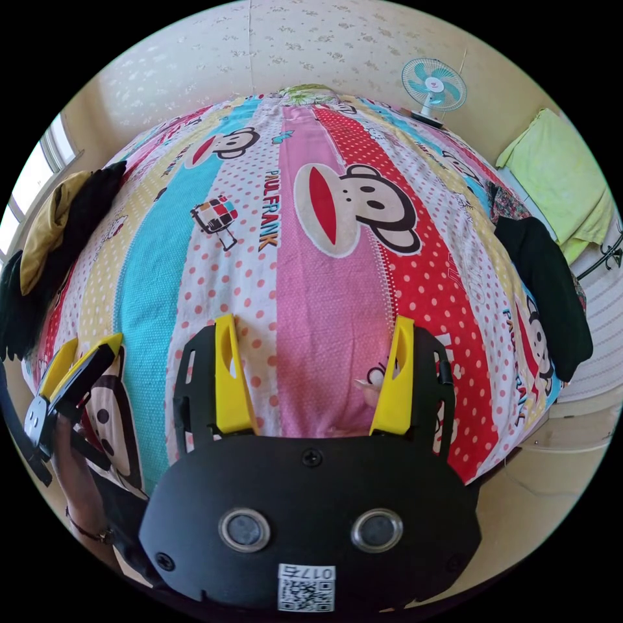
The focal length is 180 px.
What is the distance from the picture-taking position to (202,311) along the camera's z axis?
0.140 metres

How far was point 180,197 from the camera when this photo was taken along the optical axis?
0.190 metres

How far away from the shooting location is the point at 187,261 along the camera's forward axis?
0.155m

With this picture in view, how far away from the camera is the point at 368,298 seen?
0.149m

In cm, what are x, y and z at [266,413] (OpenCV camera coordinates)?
(-3.2, 6.7, 11.6)

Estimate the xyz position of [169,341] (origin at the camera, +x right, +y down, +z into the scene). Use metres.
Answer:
(-0.122, 0.020, 0.129)

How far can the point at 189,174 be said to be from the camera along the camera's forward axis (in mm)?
215

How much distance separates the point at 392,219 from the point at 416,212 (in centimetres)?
5.1

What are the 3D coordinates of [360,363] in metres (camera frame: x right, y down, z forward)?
(0.036, 0.034, 0.130)

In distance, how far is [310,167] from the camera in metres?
0.218

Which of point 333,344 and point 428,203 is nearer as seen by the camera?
point 333,344

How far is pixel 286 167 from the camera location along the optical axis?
217 mm

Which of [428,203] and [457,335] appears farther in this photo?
[428,203]

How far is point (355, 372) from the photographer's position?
127 mm

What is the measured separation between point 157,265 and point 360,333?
217mm

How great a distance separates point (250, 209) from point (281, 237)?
63mm

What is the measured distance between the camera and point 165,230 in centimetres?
16.7

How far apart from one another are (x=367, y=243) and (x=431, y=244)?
3.39 inches

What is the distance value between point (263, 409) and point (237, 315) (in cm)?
7.5

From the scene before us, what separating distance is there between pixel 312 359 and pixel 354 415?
51 mm
